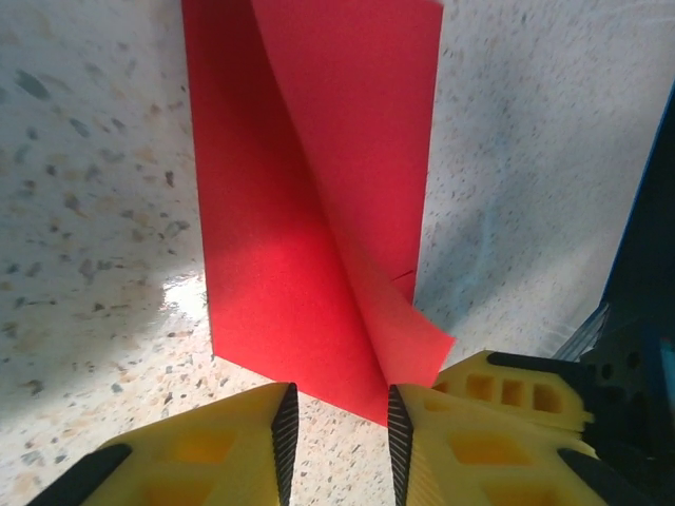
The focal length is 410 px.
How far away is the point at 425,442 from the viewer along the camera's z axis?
64 mm

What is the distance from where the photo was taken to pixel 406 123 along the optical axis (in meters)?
0.145

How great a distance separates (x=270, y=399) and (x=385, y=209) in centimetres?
9.0

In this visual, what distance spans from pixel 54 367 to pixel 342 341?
0.093m

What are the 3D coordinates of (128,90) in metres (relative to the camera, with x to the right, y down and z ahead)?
(-0.042, -0.033, 0.082)

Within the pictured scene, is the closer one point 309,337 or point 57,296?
point 57,296

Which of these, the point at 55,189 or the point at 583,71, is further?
the point at 583,71

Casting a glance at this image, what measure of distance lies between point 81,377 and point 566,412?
0.152 m

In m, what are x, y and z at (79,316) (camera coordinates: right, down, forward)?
(-0.056, 0.014, 0.089)

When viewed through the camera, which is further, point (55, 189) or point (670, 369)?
point (670, 369)

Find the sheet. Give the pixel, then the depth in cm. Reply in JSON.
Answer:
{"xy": [306, 211], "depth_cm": 12.4}

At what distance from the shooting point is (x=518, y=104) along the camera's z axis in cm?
20.2

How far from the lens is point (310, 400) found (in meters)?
0.158

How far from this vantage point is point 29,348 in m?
0.084

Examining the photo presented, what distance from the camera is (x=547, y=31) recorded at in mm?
200

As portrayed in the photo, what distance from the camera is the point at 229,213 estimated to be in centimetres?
10.6

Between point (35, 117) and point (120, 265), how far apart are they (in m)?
0.033

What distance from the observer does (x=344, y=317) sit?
15.2cm
